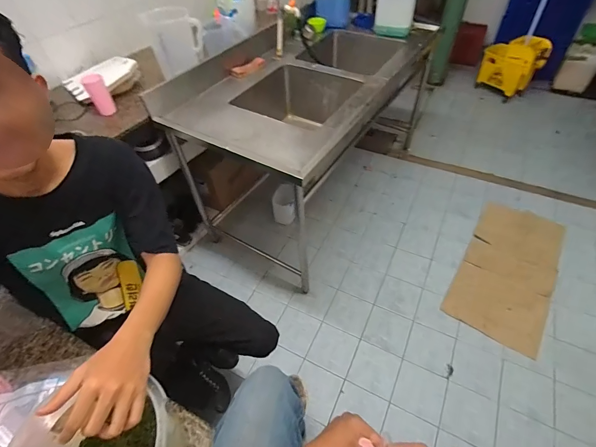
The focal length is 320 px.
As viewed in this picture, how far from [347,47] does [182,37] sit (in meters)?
1.018

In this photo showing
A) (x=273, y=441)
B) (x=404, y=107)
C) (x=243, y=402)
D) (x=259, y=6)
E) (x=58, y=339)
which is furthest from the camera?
(x=404, y=107)

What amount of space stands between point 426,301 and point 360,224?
1.886 feet

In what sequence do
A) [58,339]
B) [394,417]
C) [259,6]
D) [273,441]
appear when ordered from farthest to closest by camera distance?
[259,6] > [394,417] > [58,339] > [273,441]

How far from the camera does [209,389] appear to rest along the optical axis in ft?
3.629

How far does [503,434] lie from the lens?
4.288 ft

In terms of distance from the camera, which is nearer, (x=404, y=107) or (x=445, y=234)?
(x=445, y=234)

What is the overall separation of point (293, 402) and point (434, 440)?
39.49 inches

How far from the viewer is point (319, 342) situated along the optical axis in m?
1.503

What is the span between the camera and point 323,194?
2.049 m

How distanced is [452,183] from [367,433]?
75.51 inches

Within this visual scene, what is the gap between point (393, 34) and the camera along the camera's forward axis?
5.733ft

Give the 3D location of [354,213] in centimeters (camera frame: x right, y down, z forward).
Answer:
(35.1, -6.3, 198.2)

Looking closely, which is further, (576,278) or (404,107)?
(404,107)

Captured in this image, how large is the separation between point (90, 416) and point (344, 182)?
6.102 feet

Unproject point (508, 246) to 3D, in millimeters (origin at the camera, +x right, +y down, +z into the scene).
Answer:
(1114, 119, 1694)

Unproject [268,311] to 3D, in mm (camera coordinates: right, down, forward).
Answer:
(-149, 443, 1604)

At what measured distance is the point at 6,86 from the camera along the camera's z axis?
0.447m

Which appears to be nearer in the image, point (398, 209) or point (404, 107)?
point (398, 209)

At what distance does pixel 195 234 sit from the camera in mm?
1823

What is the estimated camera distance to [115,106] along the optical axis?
4.248 feet

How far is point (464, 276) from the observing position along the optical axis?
1721 millimetres

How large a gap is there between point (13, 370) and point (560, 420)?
175.5cm
